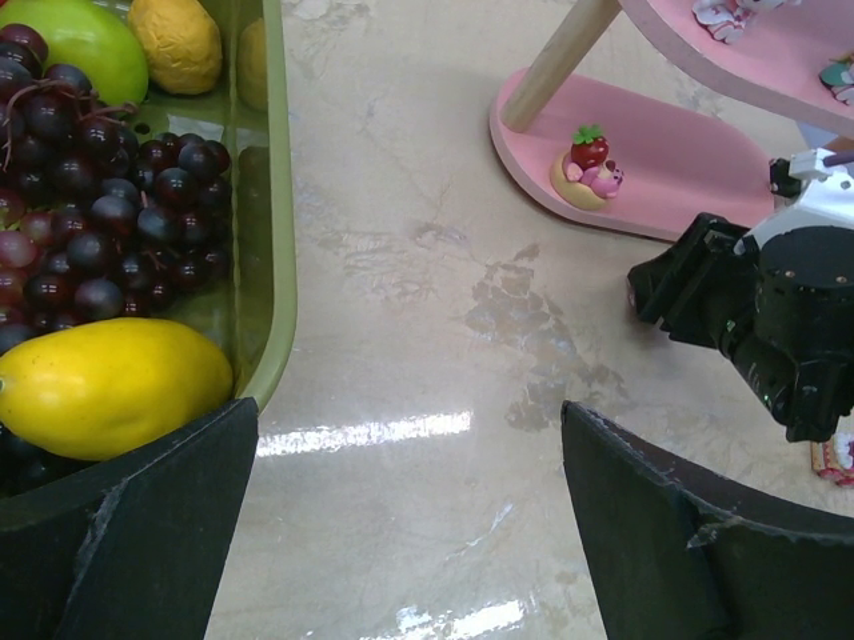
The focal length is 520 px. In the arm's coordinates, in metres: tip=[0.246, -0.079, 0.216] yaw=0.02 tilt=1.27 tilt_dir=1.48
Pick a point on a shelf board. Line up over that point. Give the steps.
Shelf board: at (771, 67)
Spot straight below the gripper: (302, 486)
Offset right in the picture ≈ 0.261 m
Offset up in the picture ≈ 0.265 m
Picture right, in the arm's axes = (cos(yaw), sin(yaw)) = (cos(0.02), sin(0.02)) = (1.000, 0.020)
Picture up, in the arm's axes = (-sin(yaw), cos(yaw)) = (-0.020, 1.000)
Move = offset right * picture right + offset up * picture up = 0.261 * (1.000, 0.020) + 0.265 * (-0.020, 1.000) = (0.256, 0.270) m
Target = tip + move = (0.246, -0.079) + (0.256, 0.270) = (0.502, 0.191) m
Length of the move = sqrt(0.256^2 + 0.270^2) = 0.372 m
Lined up before moving (within 0.02 m)? 0.372 >= 0.02, so no
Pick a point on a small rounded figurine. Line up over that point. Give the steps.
Small rounded figurine: at (585, 179)
Spot straight below the gripper: (302, 486)
Offset right in the picture ≈ 0.207 m
Offset up in the picture ≈ 0.258 m
Picture right, in the arm's axes = (cos(yaw), sin(yaw)) = (cos(0.02), sin(0.02)) = (1.000, 0.020)
Picture up, in the arm's axes = (-sin(yaw), cos(yaw)) = (-0.020, 1.000)
Move = offset right * picture right + offset up * picture up = 0.207 * (1.000, 0.020) + 0.258 * (-0.020, 1.000) = (0.202, 0.262) m
Target = tip + move = (0.246, -0.079) + (0.202, 0.262) = (0.448, 0.183) m
Length of the move = sqrt(0.202^2 + 0.262^2) = 0.331 m
Lined up before moving (within 0.02 m)? 0.331 >= 0.02, so no
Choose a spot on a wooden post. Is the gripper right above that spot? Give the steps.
Wooden post: at (582, 30)
Spot straight below the gripper: (302, 486)
Offset right in the picture ≈ 0.152 m
Offset up in the picture ≈ 0.317 m
Picture right, in the arm's axes = (cos(yaw), sin(yaw)) = (cos(0.02), sin(0.02)) = (1.000, 0.020)
Picture up, in the arm's axes = (-sin(yaw), cos(yaw)) = (-0.020, 1.000)
Move = offset right * picture right + offset up * picture up = 0.152 * (1.000, 0.020) + 0.317 * (-0.020, 1.000) = (0.146, 0.320) m
Target = tip + move = (0.246, -0.079) + (0.146, 0.320) = (0.392, 0.241) m
Length of the move = sqrt(0.146^2 + 0.320^2) = 0.352 m
Lined up (within 0.02 m)? 0.352 >= 0.02, so no
